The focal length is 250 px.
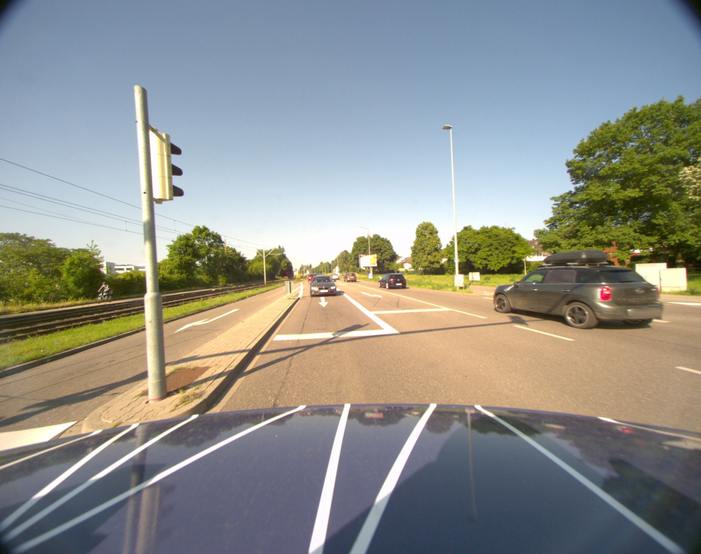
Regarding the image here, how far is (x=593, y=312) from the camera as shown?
5946 mm

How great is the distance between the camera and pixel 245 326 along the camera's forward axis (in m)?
7.78

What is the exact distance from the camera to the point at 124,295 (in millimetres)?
27650

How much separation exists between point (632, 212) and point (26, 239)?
124685mm

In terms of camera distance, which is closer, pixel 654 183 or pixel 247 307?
pixel 247 307

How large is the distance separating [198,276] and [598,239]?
62.4m

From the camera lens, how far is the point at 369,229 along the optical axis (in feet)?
154

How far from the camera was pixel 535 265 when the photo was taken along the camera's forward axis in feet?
170

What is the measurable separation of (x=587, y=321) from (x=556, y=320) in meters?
0.79

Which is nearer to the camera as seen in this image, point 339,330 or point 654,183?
point 339,330

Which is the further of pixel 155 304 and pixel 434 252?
pixel 434 252

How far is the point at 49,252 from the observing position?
6113cm

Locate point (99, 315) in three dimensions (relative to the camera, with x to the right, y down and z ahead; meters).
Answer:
(-15.04, 2.28, 14.91)

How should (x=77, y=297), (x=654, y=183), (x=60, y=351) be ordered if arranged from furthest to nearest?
(x=654, y=183) → (x=77, y=297) → (x=60, y=351)

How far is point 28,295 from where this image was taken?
1988 cm

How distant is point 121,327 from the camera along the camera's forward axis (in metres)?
9.00

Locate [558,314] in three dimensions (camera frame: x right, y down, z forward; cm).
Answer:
(551, 100, 681)

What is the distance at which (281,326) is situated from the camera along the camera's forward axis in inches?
322

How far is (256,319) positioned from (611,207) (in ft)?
149

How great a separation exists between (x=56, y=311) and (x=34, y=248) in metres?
73.3

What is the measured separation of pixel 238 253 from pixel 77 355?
206 feet

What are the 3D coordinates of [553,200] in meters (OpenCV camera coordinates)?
(31.27, -11.88, 39.74)

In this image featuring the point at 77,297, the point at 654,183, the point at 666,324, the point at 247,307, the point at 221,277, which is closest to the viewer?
the point at 666,324
